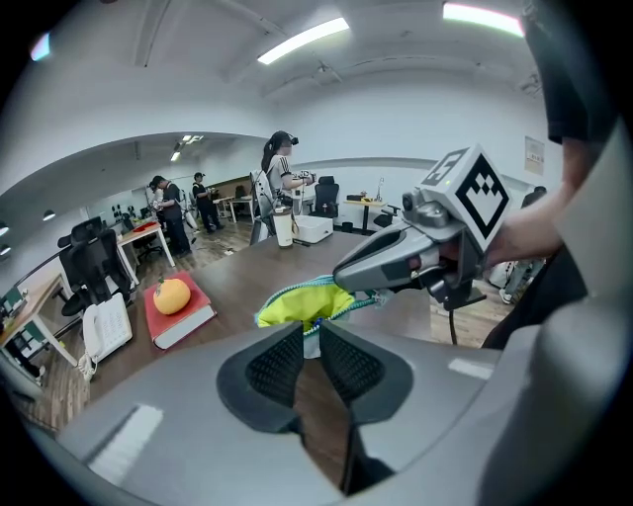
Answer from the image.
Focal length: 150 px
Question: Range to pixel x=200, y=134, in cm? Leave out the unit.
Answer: 195.7

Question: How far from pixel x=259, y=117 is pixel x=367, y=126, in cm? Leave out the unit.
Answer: 237.1

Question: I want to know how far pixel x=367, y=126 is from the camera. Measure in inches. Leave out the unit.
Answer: 82.7

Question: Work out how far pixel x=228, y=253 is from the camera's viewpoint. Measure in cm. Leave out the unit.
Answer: 252.2

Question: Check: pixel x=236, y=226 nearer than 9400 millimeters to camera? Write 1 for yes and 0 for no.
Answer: 1

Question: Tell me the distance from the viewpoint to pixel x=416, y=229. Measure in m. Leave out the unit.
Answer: 0.133

